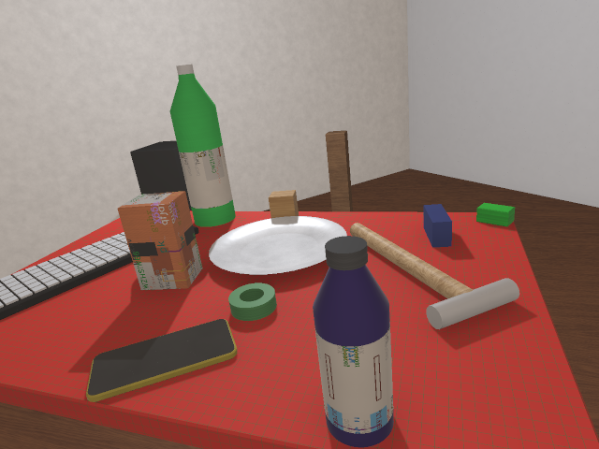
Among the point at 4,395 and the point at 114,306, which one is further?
the point at 114,306

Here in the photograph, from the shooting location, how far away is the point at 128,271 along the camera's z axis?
0.68 meters

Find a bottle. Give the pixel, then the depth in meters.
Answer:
(354, 346), 0.288 meters

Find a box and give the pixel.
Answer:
(161,240)

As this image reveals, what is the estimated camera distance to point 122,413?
0.39 m

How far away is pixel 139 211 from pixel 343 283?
0.38 m

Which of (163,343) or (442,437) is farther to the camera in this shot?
(163,343)

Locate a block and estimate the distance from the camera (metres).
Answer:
(283, 204), 0.793 metres

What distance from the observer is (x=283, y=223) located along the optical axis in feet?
2.53

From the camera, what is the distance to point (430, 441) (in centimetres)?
32.2

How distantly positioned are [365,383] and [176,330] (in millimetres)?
286

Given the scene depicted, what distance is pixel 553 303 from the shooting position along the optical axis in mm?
1877

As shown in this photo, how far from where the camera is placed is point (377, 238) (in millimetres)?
629

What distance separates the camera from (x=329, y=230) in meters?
0.71

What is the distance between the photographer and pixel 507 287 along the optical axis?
18.37 inches

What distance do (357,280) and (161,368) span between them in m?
0.26

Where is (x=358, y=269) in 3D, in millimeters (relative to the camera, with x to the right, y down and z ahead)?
(42, 32, 286)

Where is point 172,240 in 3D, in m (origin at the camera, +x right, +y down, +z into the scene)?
(-0.178, 0.023, 0.573)

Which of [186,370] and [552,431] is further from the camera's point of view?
[186,370]

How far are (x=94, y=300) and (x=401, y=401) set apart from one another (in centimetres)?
46.2
